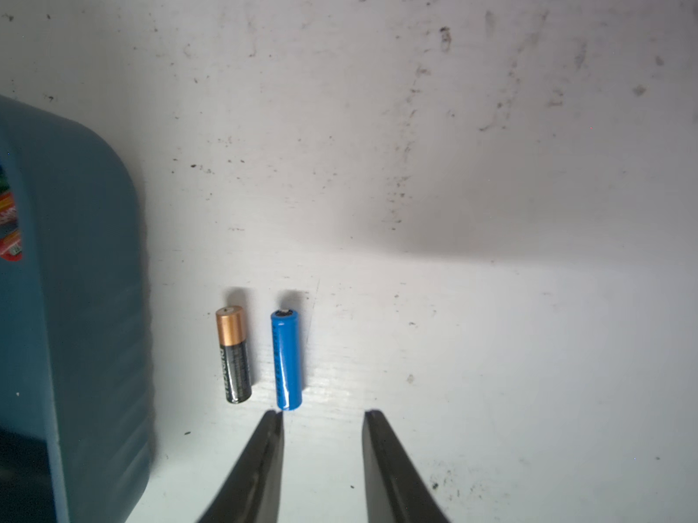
How far forward along the approach axis does the black-and-copper battery at column 234, row 355 sit relative to the gripper's fingertips in inches? Answer in JSON.
Answer: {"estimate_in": 2.1}
Please check if the fingers are aligned to the blue cylindrical battery at column 287, row 360 within 2 inches. Answer in JSON.
Answer: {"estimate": true}
How much farther forward along the tool axis is the blue cylindrical battery at column 287, row 360 than the fingertips in inches? Answer in JSON.
Answer: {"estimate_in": 1.9}
how far left-right is the black-and-copper battery at column 234, row 355 relative to the hand
Measure in inches. Answer in JSON. Positive means right.
Answer: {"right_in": -1.7}
